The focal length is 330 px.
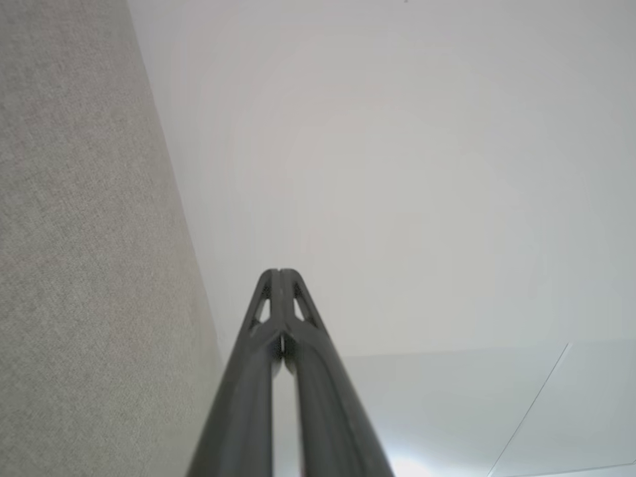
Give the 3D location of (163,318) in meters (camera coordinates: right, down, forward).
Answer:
(-0.142, 0.075, 0.290)

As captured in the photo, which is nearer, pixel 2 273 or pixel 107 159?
pixel 2 273

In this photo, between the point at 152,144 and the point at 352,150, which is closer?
the point at 152,144

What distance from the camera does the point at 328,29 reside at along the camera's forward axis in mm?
427

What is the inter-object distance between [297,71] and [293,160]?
0.128 metres

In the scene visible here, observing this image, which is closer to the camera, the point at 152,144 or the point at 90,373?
the point at 90,373

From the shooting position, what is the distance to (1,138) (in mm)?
133

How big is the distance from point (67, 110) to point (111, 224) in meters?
0.078

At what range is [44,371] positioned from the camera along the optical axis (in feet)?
0.509

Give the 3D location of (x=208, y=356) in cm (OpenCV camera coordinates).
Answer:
(-14.9, 16.1, 43.6)

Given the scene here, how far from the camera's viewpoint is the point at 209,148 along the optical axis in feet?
1.617

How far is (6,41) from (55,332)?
0.152 meters

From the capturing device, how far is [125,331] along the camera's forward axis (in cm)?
22.5

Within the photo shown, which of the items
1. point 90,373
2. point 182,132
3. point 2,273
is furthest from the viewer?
point 182,132

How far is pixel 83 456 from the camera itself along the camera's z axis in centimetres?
18.1

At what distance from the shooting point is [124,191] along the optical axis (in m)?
0.233

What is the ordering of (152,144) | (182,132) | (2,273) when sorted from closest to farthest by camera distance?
(2,273), (152,144), (182,132)

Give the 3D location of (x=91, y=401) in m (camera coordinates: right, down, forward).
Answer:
(-0.140, 0.102, 0.188)

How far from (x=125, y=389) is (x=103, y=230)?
11.6cm

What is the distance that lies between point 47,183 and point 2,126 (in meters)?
0.035

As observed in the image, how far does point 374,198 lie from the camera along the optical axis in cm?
54.9

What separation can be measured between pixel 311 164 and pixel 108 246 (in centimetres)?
35.3

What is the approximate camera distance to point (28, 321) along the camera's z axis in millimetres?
146
